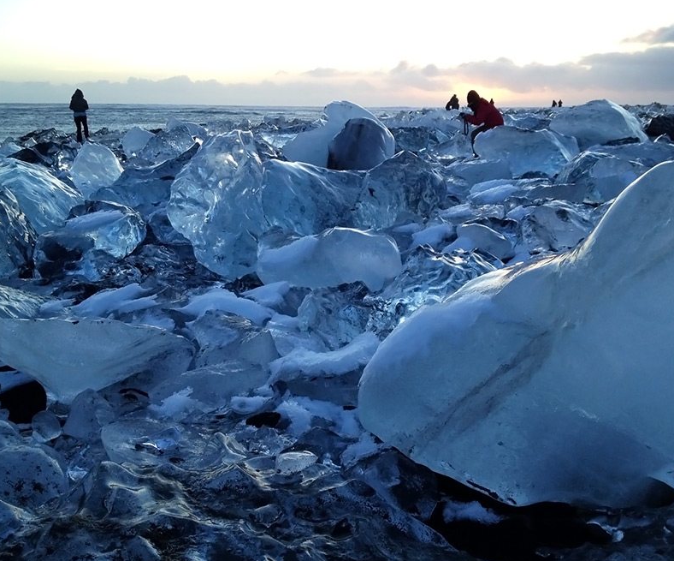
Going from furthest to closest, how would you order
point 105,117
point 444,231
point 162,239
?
1. point 105,117
2. point 162,239
3. point 444,231

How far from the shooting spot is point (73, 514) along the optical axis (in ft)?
3.37

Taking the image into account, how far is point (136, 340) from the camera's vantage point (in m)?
1.71

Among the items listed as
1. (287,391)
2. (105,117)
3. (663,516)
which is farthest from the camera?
(105,117)

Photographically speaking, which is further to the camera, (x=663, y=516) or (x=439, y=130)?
(x=439, y=130)

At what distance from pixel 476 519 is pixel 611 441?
284 mm

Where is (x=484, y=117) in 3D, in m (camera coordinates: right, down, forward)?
(1.83, -2.02, 7.14)

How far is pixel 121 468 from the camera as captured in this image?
117 cm

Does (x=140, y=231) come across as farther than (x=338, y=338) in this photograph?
Yes

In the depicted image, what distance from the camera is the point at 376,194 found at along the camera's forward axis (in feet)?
10.5

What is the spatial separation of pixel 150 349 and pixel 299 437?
61 centimetres

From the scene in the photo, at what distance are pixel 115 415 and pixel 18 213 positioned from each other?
2.16 m

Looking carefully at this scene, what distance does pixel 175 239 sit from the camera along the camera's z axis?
338 centimetres

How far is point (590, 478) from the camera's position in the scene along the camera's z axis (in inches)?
40.3

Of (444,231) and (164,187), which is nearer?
(444,231)

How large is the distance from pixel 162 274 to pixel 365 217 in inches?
44.7

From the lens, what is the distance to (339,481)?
1.20m

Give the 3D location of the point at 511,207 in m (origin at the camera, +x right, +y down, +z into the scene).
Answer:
(1.02, -0.42, 3.35)

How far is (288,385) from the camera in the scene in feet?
5.35

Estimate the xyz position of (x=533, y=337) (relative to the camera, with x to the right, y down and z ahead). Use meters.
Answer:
(0.36, 0.11, 1.07)

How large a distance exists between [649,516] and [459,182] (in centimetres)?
346

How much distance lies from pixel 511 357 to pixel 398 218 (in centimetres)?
224

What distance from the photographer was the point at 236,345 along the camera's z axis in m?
1.80
